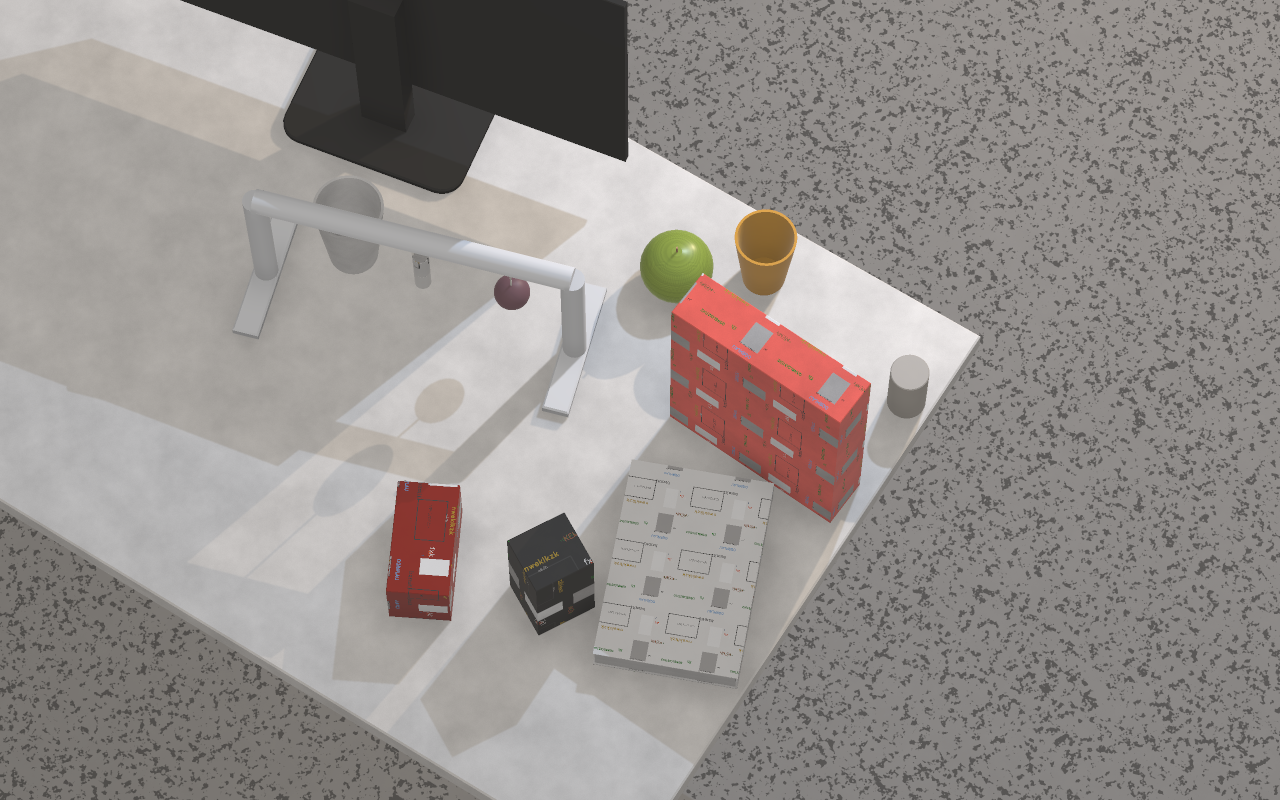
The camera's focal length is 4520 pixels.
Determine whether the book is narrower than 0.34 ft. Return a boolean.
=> false
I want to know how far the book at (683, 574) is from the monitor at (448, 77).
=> Measured point to point, the book at (683, 574) and the monitor at (448, 77) are 2.0 ft apart.
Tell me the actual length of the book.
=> The estimate for the length of the book is 0.8 ft.
